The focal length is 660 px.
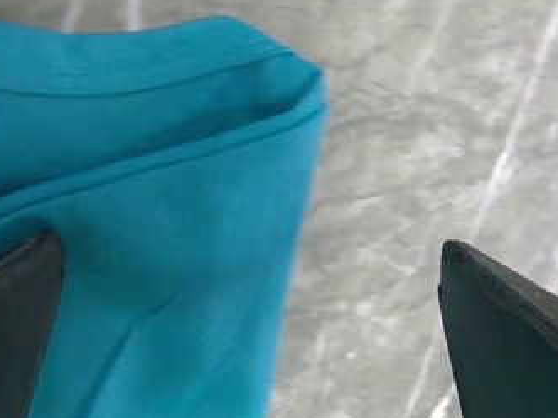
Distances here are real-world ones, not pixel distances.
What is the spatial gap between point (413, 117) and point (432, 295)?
0.084 m

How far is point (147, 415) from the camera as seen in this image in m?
0.178

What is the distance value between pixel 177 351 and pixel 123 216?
0.140ft

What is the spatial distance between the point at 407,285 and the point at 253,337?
0.094 m

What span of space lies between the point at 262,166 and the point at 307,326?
7.7 cm

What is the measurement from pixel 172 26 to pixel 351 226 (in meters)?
0.101

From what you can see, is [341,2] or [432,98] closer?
[341,2]

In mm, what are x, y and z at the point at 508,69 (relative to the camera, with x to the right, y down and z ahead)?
(94, -57, 269)

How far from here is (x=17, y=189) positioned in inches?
5.64

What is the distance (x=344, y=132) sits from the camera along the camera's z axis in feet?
0.706

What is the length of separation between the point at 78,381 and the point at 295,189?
3.04 inches

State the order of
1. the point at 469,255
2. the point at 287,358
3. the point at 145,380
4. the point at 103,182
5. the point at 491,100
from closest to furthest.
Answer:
the point at 469,255, the point at 103,182, the point at 145,380, the point at 287,358, the point at 491,100

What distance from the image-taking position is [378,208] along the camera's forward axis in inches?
9.40

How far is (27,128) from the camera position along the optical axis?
5.51 inches

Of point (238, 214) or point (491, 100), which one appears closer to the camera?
point (238, 214)

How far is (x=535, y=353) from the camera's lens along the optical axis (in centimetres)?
9.5

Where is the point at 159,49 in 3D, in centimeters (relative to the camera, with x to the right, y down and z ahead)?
(-2.9, -3.9, 15.8)

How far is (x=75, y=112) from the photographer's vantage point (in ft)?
0.477

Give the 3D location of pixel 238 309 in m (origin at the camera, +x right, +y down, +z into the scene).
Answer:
(-0.011, 0.028, 0.186)

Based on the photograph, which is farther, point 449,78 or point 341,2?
point 449,78

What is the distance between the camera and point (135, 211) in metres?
0.159

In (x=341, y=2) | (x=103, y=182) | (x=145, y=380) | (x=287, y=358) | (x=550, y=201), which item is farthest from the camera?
(x=550, y=201)

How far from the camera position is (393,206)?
0.244 m
